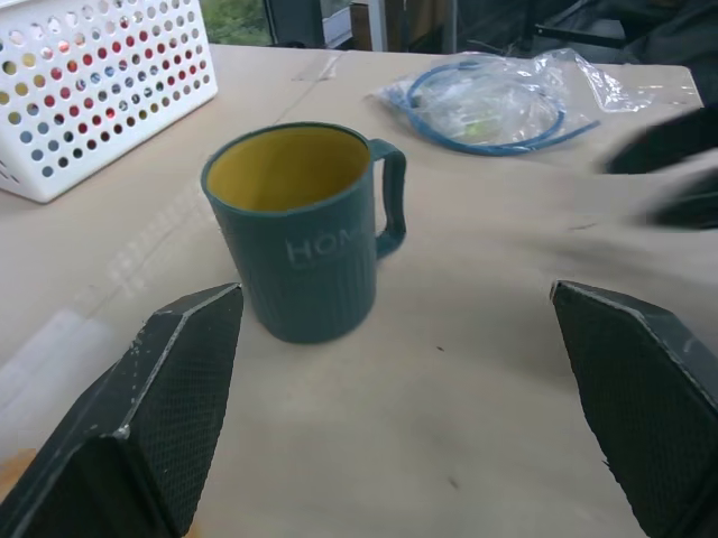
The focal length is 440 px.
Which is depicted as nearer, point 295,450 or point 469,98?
point 295,450

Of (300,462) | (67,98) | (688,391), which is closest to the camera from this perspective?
(688,391)

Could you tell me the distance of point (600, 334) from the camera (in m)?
0.08

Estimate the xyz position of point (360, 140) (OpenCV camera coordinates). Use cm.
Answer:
(0.1, -6.2, 21.0)

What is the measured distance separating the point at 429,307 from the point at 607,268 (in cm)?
10.4

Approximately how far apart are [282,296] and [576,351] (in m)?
0.14

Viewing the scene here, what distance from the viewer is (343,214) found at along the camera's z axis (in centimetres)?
18.6

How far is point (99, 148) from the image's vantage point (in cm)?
38.3

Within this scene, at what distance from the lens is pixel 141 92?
401mm

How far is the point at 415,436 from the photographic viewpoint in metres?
0.19

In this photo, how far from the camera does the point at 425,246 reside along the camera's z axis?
0.880 feet

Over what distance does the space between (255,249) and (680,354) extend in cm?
15.7

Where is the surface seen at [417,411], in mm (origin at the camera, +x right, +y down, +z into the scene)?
(26, 62, 196)

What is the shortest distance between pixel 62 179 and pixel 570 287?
404mm

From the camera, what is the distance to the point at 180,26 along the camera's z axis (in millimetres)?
414

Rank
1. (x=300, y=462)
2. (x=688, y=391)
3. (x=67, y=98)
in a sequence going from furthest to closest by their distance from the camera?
(x=67, y=98), (x=300, y=462), (x=688, y=391)

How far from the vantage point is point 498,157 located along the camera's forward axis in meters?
0.33

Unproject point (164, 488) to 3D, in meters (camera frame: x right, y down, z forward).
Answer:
(-0.028, 0.032, 0.064)

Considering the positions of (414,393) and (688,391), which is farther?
(414,393)

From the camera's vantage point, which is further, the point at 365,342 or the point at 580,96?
the point at 580,96

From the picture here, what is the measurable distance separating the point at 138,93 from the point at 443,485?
409 mm

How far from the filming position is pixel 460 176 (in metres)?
0.32
